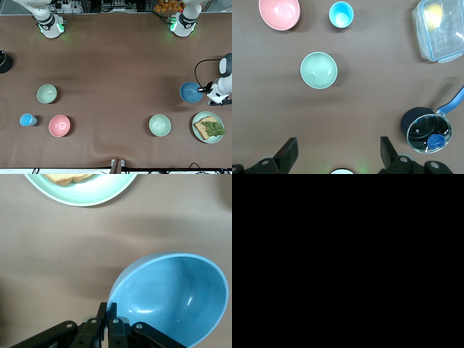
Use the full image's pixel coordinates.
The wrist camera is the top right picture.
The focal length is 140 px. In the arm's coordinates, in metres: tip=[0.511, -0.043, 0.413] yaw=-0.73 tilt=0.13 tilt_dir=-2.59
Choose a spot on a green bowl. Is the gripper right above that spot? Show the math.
Green bowl: at (319, 70)
Spot straight below the gripper: (348, 77)
Offset right in the picture ≈ -0.113 m
Offset up in the picture ≈ 0.035 m
Picture right, in the arm's axes = (cos(yaw), sin(yaw)) = (cos(-0.73), sin(-0.73)) = (0.745, -0.667)
Picture up, in the arm's axes = (-sin(yaw), cos(yaw)) = (0.667, 0.745)
Move = offset right × picture right + offset up × picture up = -0.113 × (0.745, -0.667) + 0.035 × (0.667, 0.745) = (-0.061, 0.101) m
Target = tip + move = (0.511, -0.043) + (-0.061, 0.101) = (0.450, 0.058) m
Length of the move = √((-0.061)² + 0.101²) = 0.118 m
Lined up (within 0.02 m)? 0.118 ≥ 0.02, so no
